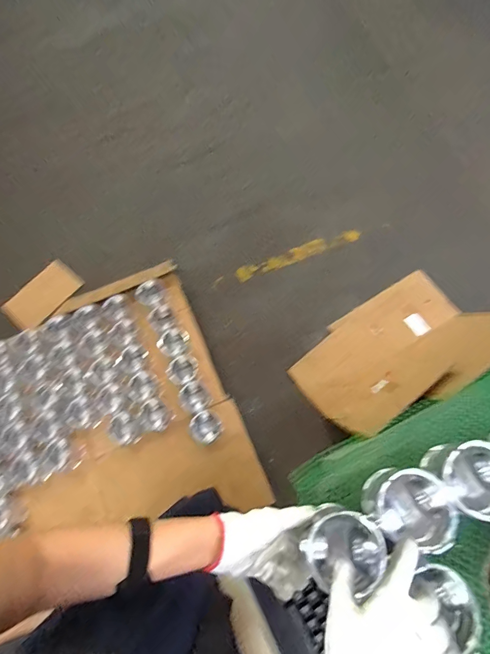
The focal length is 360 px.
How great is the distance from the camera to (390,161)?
2.140 m

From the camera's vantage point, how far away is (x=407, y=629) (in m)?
0.342

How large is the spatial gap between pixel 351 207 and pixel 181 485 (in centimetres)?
189.7

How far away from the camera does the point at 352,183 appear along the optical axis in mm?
2241

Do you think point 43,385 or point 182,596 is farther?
point 43,385

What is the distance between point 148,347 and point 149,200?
0.896 m

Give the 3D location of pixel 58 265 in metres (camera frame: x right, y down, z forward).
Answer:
(-0.785, -0.258, 1.534)

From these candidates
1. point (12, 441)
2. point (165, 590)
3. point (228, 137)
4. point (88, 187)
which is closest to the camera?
point (165, 590)

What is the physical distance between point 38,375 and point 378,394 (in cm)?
115.7

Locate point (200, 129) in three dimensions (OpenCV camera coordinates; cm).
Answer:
(-22.8, -100.2, 184.8)

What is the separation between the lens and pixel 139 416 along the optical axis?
1173 millimetres

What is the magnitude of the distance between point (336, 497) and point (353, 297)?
41.60 inches

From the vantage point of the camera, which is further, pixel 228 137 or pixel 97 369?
pixel 228 137

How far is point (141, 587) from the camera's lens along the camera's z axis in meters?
0.434

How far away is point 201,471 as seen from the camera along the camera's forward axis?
1192 millimetres

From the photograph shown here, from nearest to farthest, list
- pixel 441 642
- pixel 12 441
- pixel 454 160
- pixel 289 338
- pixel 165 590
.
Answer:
pixel 441 642
pixel 165 590
pixel 12 441
pixel 289 338
pixel 454 160

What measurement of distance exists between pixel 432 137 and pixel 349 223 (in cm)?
62.8

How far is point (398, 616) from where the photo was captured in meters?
0.345

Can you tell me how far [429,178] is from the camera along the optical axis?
2.156m

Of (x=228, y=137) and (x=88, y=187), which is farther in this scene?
(x=228, y=137)

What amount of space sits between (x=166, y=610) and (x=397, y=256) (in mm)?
1447

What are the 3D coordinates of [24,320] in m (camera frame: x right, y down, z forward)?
(-0.954, -0.030, 1.572)

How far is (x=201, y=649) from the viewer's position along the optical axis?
0.390 meters
